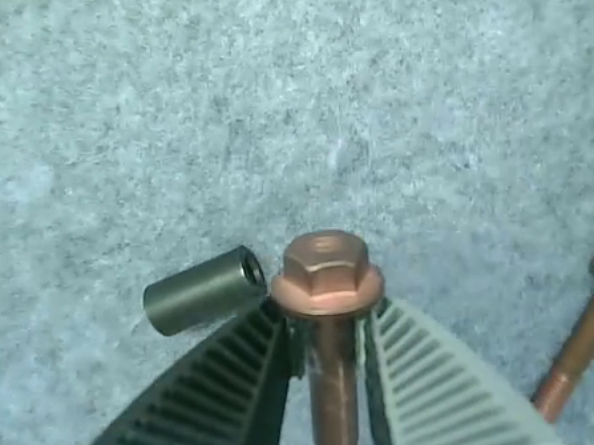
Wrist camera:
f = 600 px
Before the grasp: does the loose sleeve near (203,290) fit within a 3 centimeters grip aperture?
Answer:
Yep
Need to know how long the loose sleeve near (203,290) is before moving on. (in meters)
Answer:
0.037 meters
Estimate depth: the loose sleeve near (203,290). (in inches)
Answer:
7.1 inches
